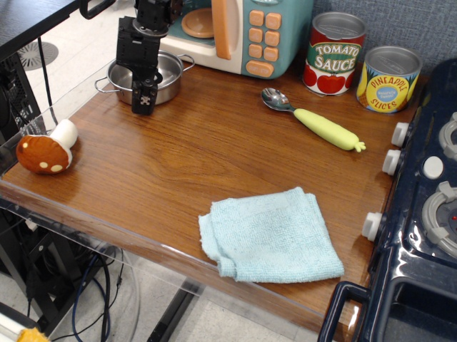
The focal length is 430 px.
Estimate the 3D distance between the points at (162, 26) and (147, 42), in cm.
2.5
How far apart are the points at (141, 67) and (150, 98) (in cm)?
3.8
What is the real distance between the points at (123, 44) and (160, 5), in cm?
6.4
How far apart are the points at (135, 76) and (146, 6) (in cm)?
12.0
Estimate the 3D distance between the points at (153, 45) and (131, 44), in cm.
2.5
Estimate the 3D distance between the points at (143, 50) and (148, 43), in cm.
1.1
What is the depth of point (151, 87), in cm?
50.8
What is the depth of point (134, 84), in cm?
50.8
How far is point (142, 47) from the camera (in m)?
0.492
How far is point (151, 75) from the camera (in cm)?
50.1
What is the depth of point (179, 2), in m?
0.481
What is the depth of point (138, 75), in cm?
49.6
